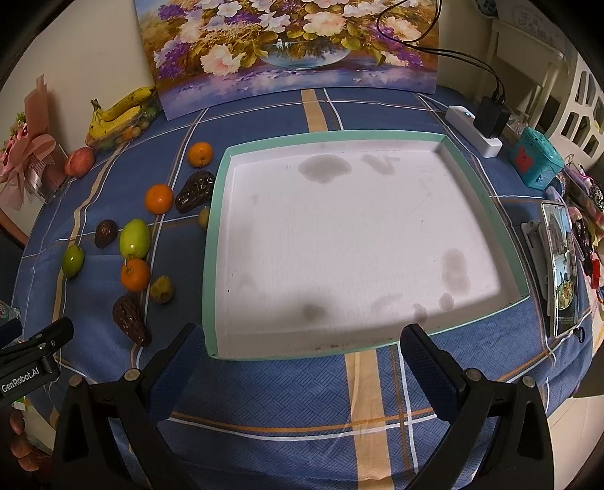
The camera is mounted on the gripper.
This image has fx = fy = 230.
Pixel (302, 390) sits 0.156 m from the camera.
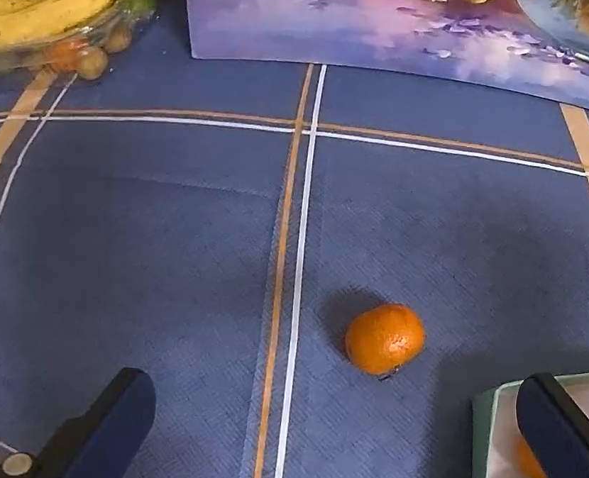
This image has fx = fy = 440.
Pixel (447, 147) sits 0.260 m from the camera.
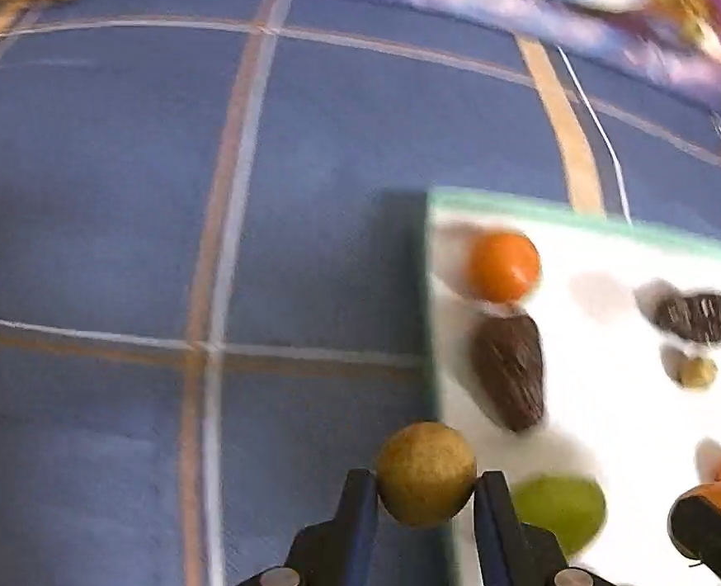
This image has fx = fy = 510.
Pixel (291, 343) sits 0.217 m from the camera.
